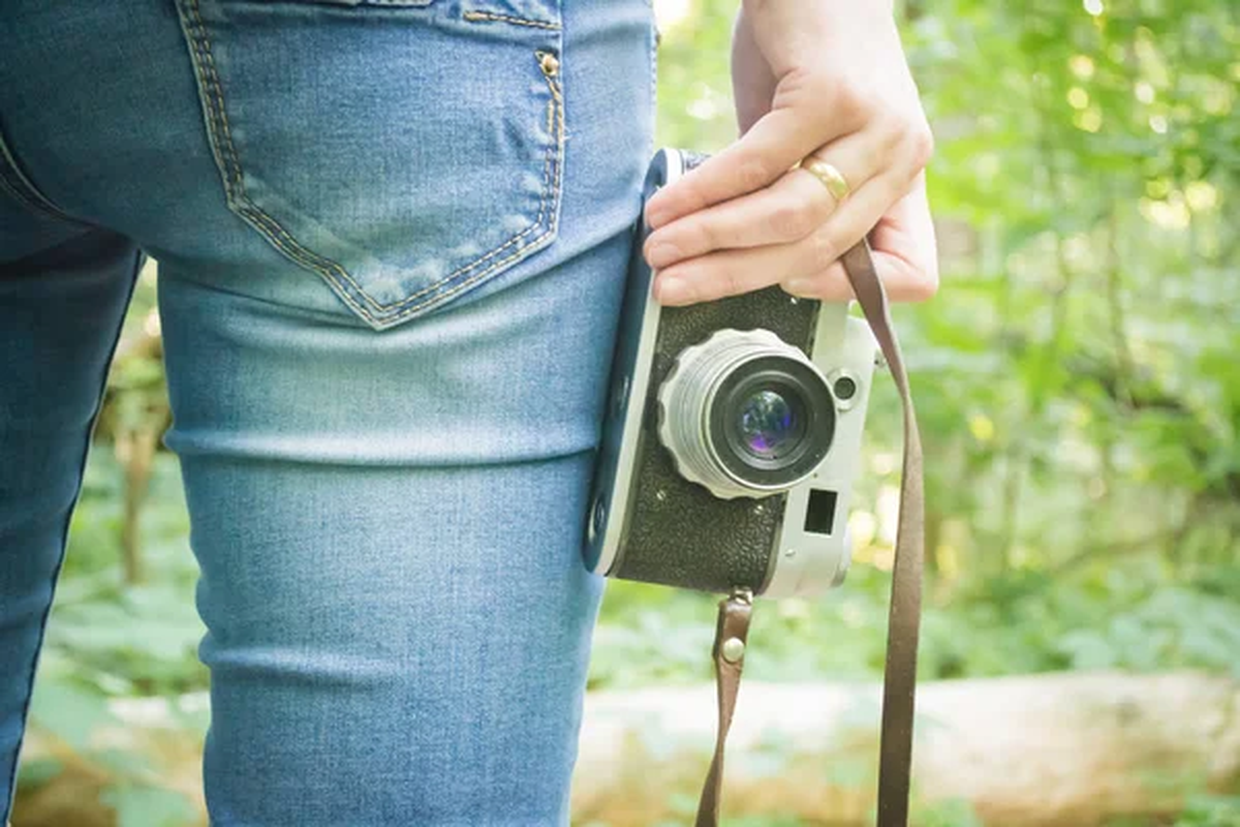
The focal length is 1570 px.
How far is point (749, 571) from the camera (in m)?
0.49
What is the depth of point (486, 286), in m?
0.40
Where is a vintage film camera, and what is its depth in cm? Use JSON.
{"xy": [728, 439], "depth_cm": 46.4}
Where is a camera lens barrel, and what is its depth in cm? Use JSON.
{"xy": [747, 414], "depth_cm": 46.5}
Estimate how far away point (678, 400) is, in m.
0.46
